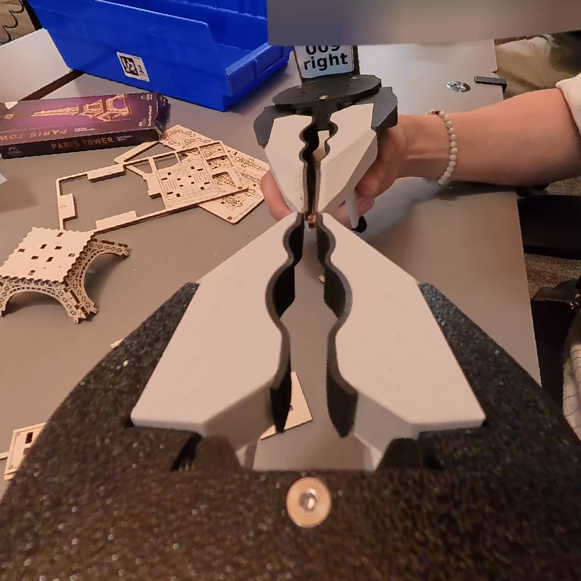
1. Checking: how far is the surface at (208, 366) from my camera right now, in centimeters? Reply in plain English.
I'd estimate 7.7 centimeters.
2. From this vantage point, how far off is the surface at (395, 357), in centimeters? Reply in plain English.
The surface at (395, 357) sits about 7.7 centimeters away.
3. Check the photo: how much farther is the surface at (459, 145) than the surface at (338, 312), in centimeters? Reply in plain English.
About 20.6 centimeters.
